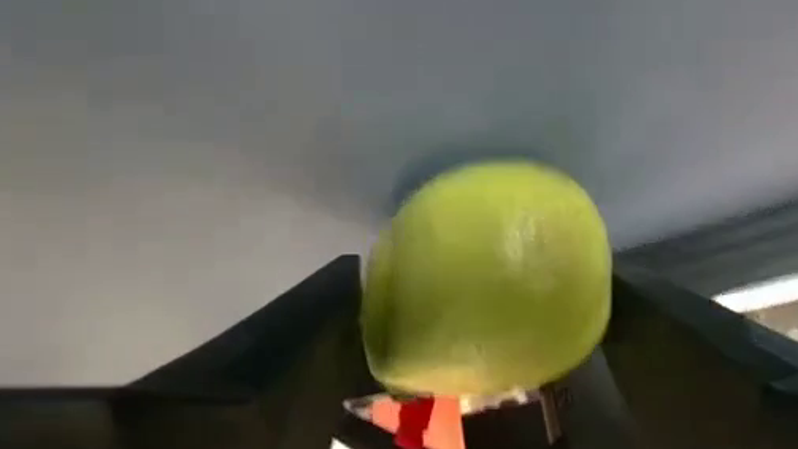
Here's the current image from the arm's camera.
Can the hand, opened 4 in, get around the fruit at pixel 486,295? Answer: Yes
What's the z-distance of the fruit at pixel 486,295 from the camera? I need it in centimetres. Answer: 8.6 cm
